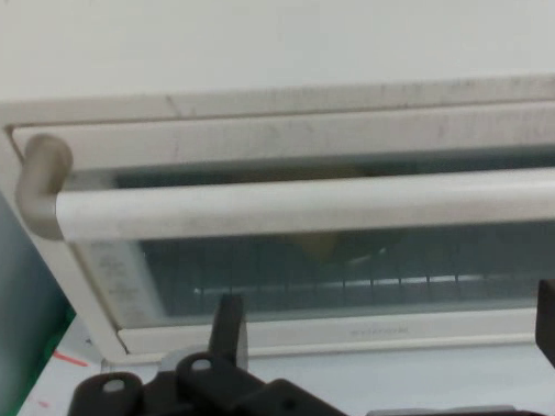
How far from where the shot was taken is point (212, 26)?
32.7cm

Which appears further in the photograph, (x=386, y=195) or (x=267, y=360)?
(x=267, y=360)

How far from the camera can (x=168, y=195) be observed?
0.290 metres

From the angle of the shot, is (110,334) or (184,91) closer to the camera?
(184,91)

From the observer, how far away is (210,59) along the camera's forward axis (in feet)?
1.030

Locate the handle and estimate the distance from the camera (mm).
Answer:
(351, 203), 290 mm

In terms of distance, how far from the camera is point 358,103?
31.0 cm

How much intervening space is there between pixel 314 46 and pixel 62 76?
0.118 meters

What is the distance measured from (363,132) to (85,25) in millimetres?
145

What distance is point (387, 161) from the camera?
340 millimetres

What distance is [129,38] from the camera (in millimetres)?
324

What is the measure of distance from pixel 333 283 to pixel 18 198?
0.254 metres

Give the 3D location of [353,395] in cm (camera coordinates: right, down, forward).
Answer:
(6.1, 15.2, 53.3)

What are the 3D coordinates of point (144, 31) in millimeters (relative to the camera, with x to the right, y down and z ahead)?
(-64, -86, 326)

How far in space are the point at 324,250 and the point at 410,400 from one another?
0.516ft

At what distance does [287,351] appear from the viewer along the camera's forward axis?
0.536 m

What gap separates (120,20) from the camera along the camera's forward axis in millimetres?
332
